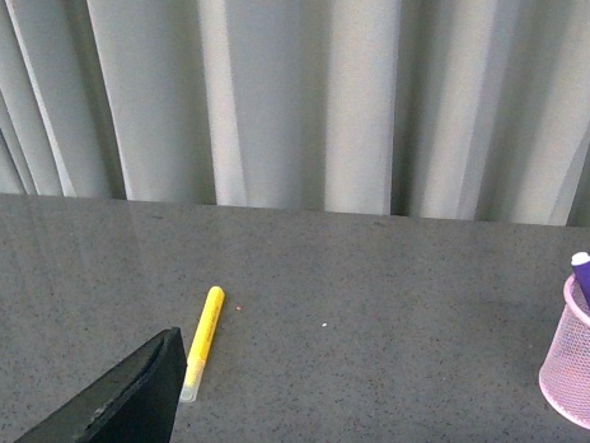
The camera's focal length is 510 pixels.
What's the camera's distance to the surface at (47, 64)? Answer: I'd estimate 60.5 centimetres.
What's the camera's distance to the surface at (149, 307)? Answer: I'd estimate 50.2 centimetres.
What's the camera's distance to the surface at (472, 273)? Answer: I'd estimate 55.1 centimetres.
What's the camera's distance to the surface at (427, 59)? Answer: I'd estimate 58.9 centimetres.
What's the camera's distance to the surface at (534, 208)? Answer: I'd estimate 65.1 centimetres.
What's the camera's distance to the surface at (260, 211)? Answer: I'd estimate 67.9 centimetres.
